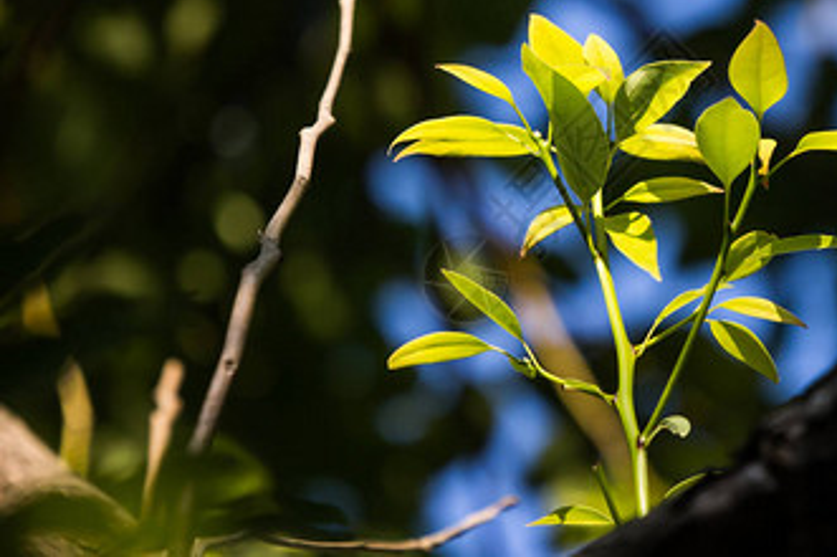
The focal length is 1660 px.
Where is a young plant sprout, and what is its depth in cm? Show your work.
Location: (620, 219)
Opposite edges: (590, 522), (656, 62)
Size in pixels = √((656 − 590)² + (522 − 62)²) = 465 px
Actual size ≈ 18.3 cm
Distance = focal length × actual size ÷ size in pixels = 1660 × 18.3 ÷ 465 = 65.3 cm
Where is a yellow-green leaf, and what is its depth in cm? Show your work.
Location: (464, 137)
Opposite edges: (395, 137), (532, 140)
Size in pixels = √((532 − 395)² + (140 − 137)²) = 137 px
Actual size ≈ 5.4 cm
Distance = focal length × actual size ÷ size in pixels = 1660 × 5.4 ÷ 137 = 65.4 cm
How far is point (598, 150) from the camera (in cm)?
64.8
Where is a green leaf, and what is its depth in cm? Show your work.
Location: (572, 127)
Opposite edges: (524, 46), (598, 188)
Size in pixels = √((598 − 524)² + (188 − 46)²) = 160 px
Actual size ≈ 6.2 cm
Distance = focal length × actual size ÷ size in pixels = 1660 × 6.2 ÷ 160 = 64.3 cm
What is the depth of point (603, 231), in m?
0.66
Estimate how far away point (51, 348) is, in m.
0.75
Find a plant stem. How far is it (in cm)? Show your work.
Location: (620, 360)
Opposite edges: (598, 191), (646, 512)
Size in pixels = √((646 − 598)² + (512 − 191)²) = 325 px
Actual size ≈ 12.3 cm
Distance = focal length × actual size ÷ size in pixels = 1660 × 12.3 ÷ 325 = 62.8 cm
